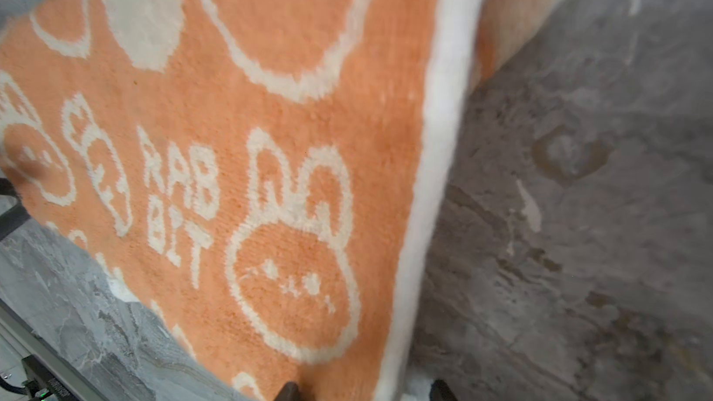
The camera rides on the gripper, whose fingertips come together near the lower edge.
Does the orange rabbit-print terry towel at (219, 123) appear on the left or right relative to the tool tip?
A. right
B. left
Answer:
B. left
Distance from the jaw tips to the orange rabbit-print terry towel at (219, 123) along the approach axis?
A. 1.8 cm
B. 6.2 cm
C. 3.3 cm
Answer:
C. 3.3 cm
